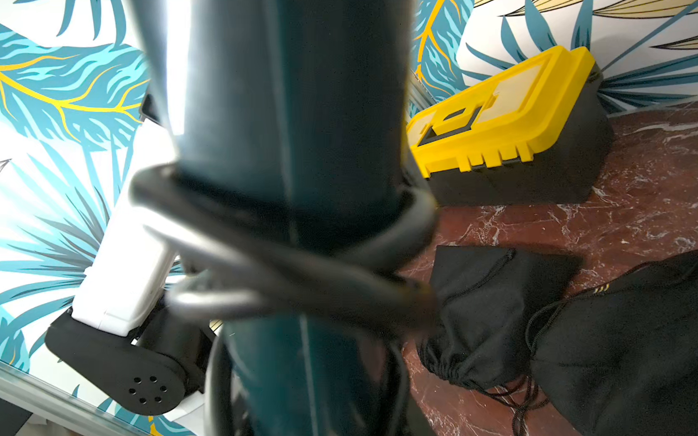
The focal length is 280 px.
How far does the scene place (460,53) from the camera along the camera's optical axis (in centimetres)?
63.9

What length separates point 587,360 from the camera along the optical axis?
0.291 metres

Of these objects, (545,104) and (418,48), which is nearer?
(545,104)

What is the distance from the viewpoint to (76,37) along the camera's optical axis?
46.8 cm

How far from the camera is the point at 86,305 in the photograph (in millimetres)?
213

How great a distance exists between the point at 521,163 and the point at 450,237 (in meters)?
0.233

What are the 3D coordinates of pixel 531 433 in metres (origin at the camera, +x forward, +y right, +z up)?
(0.345, 0.209, -0.232)

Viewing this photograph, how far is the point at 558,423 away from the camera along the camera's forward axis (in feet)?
1.095

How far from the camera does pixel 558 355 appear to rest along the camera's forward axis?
30.6cm

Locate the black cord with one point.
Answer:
(276, 268)

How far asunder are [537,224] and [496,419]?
29.5cm

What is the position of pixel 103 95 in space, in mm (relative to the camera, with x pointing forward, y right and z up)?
(491, -469, 217)

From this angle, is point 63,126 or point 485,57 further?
point 485,57

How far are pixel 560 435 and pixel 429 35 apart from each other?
683 millimetres

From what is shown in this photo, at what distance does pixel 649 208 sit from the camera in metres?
0.406

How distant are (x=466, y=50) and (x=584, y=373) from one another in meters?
0.579

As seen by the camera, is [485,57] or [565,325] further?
[485,57]

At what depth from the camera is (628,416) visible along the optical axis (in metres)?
0.263
